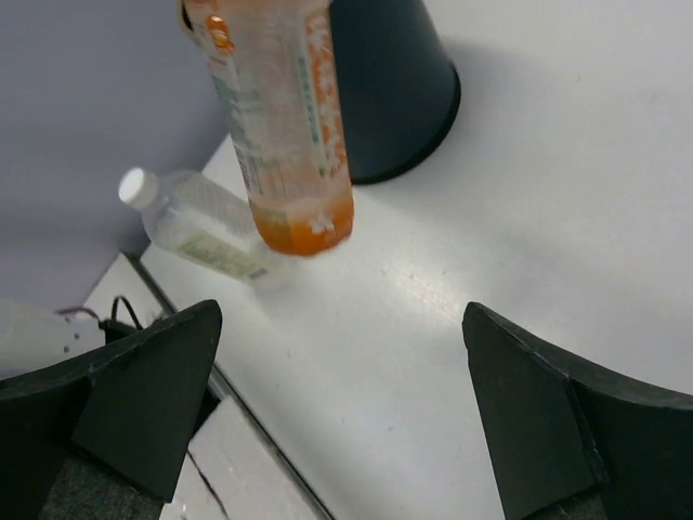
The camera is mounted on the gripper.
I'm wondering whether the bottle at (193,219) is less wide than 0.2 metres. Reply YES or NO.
YES.
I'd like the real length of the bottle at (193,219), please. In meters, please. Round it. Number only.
0.19
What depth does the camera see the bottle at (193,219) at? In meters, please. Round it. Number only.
0.45
